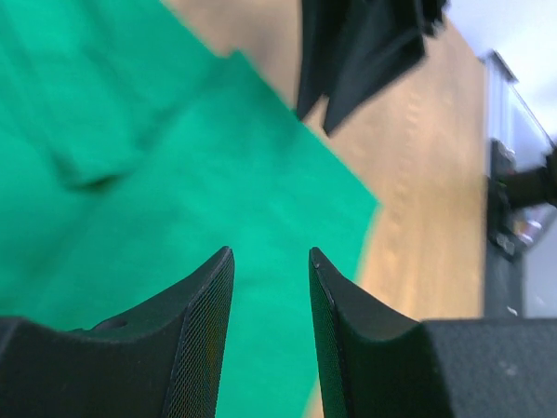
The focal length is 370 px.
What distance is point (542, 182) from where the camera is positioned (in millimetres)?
510

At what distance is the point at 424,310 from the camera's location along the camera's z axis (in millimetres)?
387

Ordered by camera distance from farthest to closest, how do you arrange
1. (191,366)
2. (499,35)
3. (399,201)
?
(499,35), (399,201), (191,366)

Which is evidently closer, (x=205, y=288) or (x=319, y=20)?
(x=205, y=288)

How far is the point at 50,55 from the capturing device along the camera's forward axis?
20.7 centimetres

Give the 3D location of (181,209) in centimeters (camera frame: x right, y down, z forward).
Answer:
(-6.1, 0.0, 22.9)

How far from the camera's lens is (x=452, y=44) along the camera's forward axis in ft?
2.012

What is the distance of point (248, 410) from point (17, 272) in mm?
159

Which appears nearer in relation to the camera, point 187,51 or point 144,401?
point 144,401

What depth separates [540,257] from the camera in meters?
0.637

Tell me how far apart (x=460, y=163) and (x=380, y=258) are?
25.9cm

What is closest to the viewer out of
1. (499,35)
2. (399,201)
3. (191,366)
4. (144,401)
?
(144,401)

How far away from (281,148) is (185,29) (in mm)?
116

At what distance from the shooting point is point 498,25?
655 millimetres

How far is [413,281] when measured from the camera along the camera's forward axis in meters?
0.386

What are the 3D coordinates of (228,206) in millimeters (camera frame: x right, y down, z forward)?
(-35, -2, 254)

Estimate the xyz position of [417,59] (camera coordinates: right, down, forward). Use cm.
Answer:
(8.9, -9.6, 23.0)

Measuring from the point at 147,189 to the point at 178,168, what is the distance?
1.01 inches

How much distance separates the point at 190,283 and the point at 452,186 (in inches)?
18.50

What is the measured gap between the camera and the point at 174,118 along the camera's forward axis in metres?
0.246

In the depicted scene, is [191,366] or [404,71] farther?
[404,71]

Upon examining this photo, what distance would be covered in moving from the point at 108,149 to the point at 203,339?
0.518 ft

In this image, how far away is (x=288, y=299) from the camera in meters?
0.271
